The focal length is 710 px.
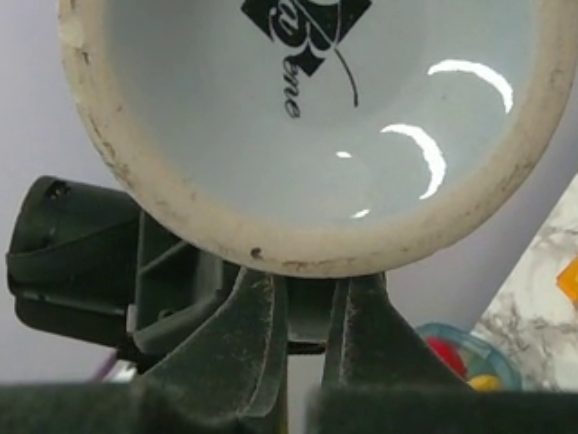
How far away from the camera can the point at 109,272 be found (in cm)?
31.2

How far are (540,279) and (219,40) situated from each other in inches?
30.52

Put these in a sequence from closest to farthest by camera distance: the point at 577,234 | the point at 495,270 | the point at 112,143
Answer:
1. the point at 112,143
2. the point at 577,234
3. the point at 495,270

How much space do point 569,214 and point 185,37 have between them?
0.813 meters

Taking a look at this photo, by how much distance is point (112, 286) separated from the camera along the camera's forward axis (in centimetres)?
31.5

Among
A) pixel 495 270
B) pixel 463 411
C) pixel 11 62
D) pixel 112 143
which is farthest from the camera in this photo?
pixel 495 270

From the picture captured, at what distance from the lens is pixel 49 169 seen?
762mm

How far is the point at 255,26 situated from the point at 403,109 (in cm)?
2.9

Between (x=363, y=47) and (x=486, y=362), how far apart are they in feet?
2.081

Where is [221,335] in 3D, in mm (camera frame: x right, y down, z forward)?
(-9, 15, 96)

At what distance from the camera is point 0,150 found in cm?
75.0

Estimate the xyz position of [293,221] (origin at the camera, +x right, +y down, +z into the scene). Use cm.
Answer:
(0.1, 0.1, 11.4)

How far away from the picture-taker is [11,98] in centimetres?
74.5

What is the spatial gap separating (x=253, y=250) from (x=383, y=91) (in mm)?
35

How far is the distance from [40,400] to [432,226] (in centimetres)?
8.3

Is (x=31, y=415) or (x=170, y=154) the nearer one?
(x=31, y=415)

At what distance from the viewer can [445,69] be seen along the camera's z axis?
0.116 m

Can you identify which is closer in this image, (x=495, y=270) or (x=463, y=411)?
(x=463, y=411)

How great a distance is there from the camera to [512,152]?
0.109 metres

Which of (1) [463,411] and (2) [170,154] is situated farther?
(2) [170,154]

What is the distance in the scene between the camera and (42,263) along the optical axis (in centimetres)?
30.9

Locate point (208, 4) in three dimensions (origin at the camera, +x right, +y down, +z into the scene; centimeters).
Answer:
(-1.3, -3.5, 11.6)

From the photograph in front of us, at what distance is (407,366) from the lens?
83mm
